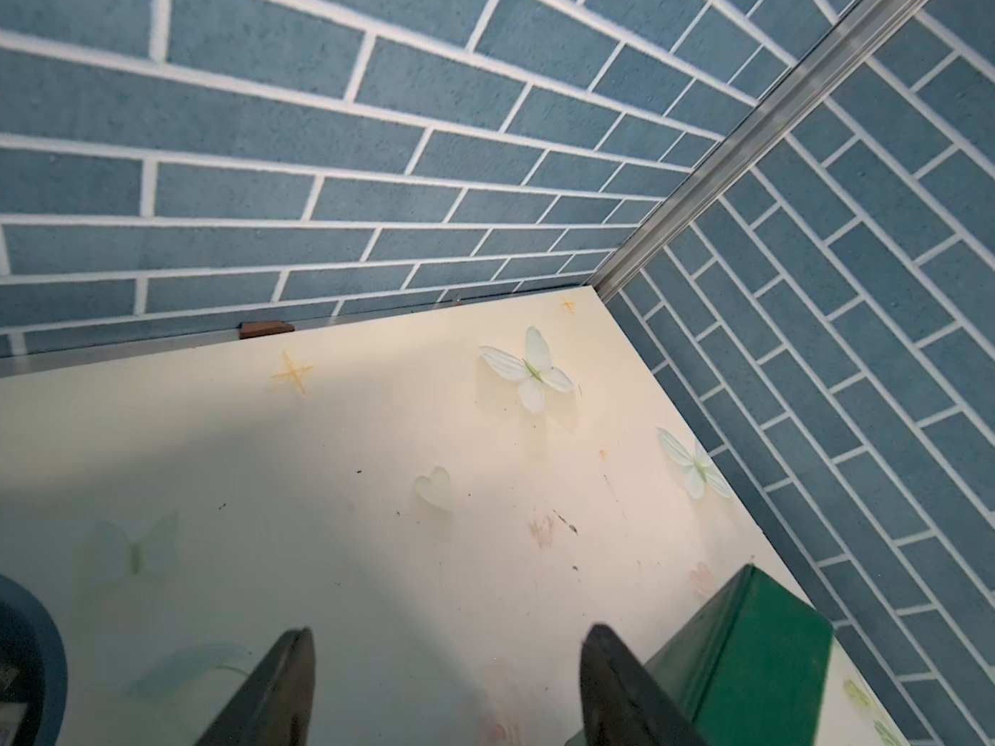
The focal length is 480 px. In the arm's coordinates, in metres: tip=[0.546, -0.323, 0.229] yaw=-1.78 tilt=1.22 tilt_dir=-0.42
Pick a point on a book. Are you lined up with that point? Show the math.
Book: at (6, 717)
Going straight down, the gripper lands at: (236, 729)
Gap right in the picture: about -0.093 m
Gap up in the picture: about 0.000 m
Picture right, in the arm's axes = (cos(yaw), sin(yaw)) = (cos(-1.78), sin(-1.78)) = (-0.208, -0.978)
Picture up, in the arm's axes = (-sin(yaw), cos(yaw)) = (0.978, -0.208)
Move = gap right * picture right + gap up * picture up = -0.093 * (-0.208, -0.978) + 0.000 * (0.978, -0.208) = (0.019, 0.091) m
Target = tip + move = (0.546, -0.323) + (0.019, 0.091) = (0.565, -0.232) m
Length of the move = sqrt(0.019^2 + 0.091^2) = 0.093 m
Lined up (within 0.02 m)? 0.093 >= 0.02, so no
